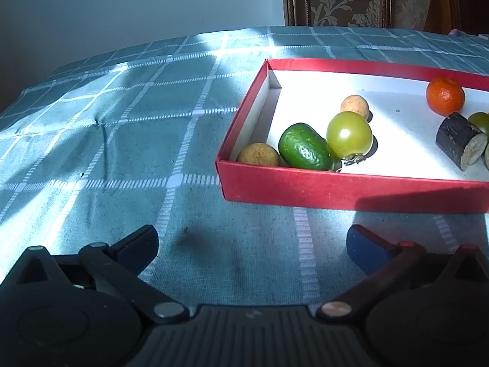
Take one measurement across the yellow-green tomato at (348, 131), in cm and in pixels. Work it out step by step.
Real size ≈ 3.2 cm
Edges: (344, 111), (353, 155)
Apparent size = √((353 - 344)² + (155 - 111)²) = 45 px
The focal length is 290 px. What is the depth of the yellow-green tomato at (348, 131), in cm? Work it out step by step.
Depth = focal length · real size / apparent size = 290 · 3.2 / 45 = 20.6 cm
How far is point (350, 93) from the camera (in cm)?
29.3
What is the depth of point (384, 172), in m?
0.19
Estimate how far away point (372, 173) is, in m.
0.19
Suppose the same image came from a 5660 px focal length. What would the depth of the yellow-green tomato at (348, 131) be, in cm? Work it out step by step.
Depth = focal length · real size / apparent size = 5660 · 3.2 / 45 = 402.5 cm
